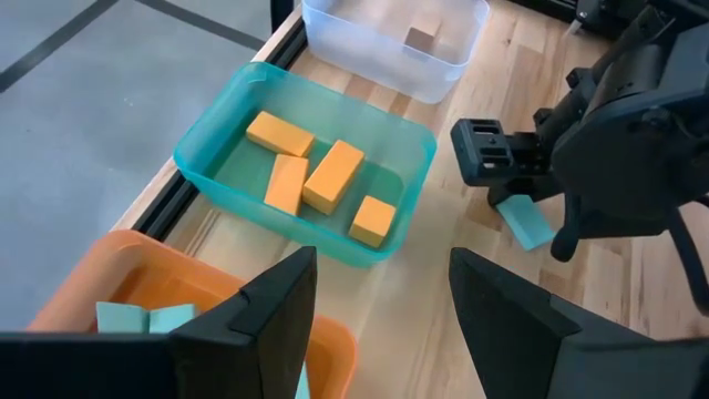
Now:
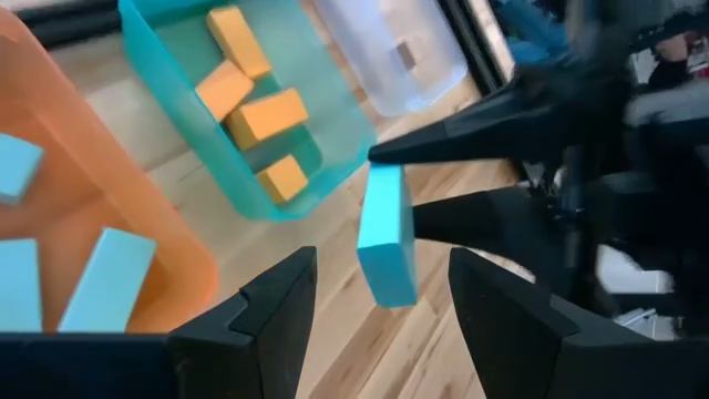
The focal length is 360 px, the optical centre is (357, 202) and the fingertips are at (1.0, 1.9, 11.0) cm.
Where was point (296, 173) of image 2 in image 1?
[381, 207]
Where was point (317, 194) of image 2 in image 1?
[407, 211]
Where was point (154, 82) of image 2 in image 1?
[237, 209]
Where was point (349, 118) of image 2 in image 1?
[401, 131]
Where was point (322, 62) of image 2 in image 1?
[349, 106]
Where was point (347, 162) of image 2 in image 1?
[421, 166]
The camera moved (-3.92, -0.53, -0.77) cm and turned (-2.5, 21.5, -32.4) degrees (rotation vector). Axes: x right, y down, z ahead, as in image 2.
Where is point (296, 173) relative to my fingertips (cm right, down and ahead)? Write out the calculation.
Same point in image 1: (381, 207)
Lens distortion: small
Corrected for the turn = (381, 207) rotated by (2.5, -21.5, 32.4) degrees = (247, 166)
Shift in x = 247 - 296 = -49 px
Pixels from centre = 247 - 357 = -110 px
Depth = (focal length × move right - pixels from centre × move ahead) / shift = (360 × (-3.92) - (-110) × (-0.77)) / (-49) = (-1411.2 - 84.7) / (-49) = -1495.9 / (-49) = 30.5 cm
Right of the camera = (x - centre x) × depth / focal length = (296 - 357) × 30.5 / 360 = -5.2 cm
Down from the camera = (y - centre y) × depth / focal length = (173 - 202) × 30.5 / 360 = -2.5 cm
Offset = (right, down, depth) - fingertips = (-5.2, -2.5, 30.5) - (1.0, 1.9, 11.0) = (-6.2, -4.4, 19.5) cm
Between the fingers? no
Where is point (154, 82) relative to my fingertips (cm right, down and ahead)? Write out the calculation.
Same point in image 1: (237, 209)
Lens distortion: small
Corrected for the turn = (237, 209) rotated by (2.5, -21.5, 32.4) degrees = (88, 70)
Shift in x = 88 - 154 = -66 px
Pixels from centre = 88 - 357 = -269 px
Depth = (focal length × move right - pixels from centre × move ahead) / shift = (360 × (-3.92) - (-269) × (-0.77)) / (-66) = (-1411.2 - 207.13) / (-66) = -1618.33 / (-66) = 24.5 cm
Right of the camera ≈ -13.9 cm
Down from the camera ≈ -8.3 cm
Offset = (right, down, depth) - fingertips = (-13.9, -8.3, 24.5) - (1.0, 1.9, 11.0) = (-14.9, -10.2, 13.5) cm
Between the fingers? no
